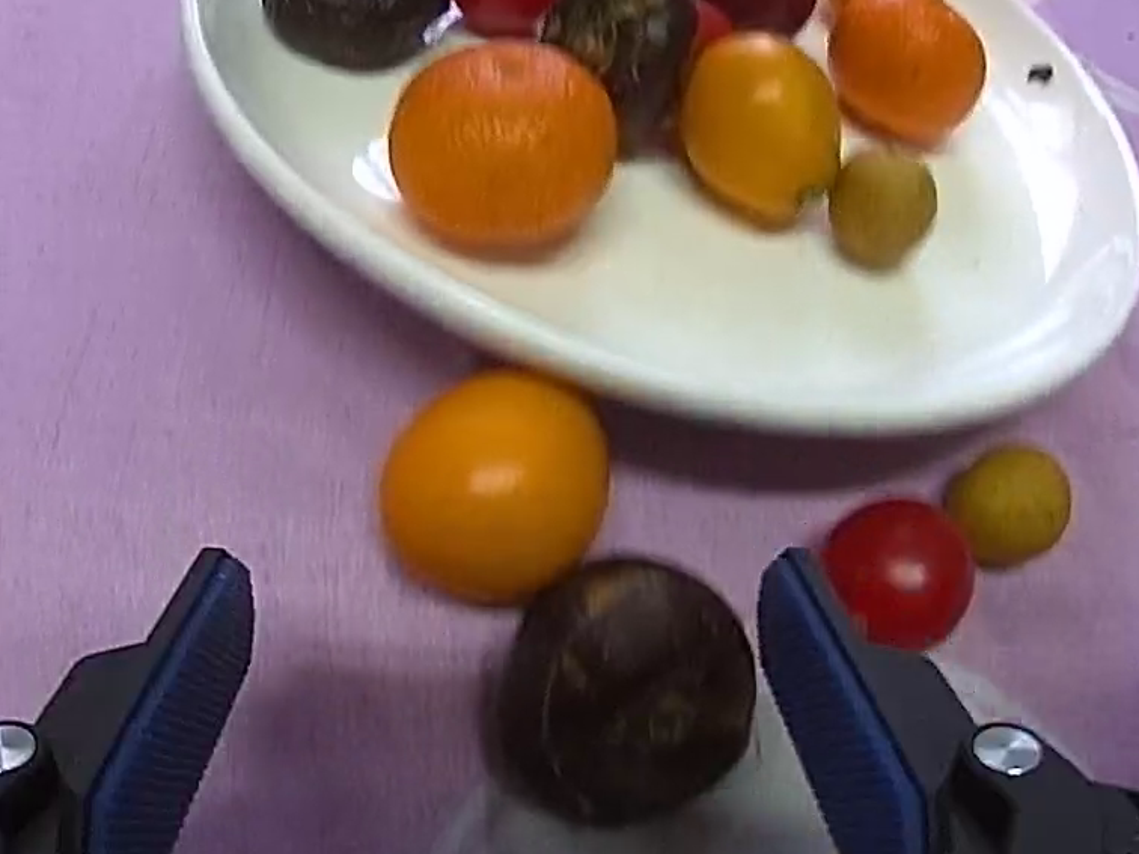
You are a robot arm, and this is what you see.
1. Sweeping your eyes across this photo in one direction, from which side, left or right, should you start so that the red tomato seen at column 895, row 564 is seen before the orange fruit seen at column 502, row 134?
right
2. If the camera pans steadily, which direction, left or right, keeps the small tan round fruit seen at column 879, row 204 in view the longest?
right
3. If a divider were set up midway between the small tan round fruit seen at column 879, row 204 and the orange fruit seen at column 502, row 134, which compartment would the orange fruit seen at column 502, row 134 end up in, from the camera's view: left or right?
left
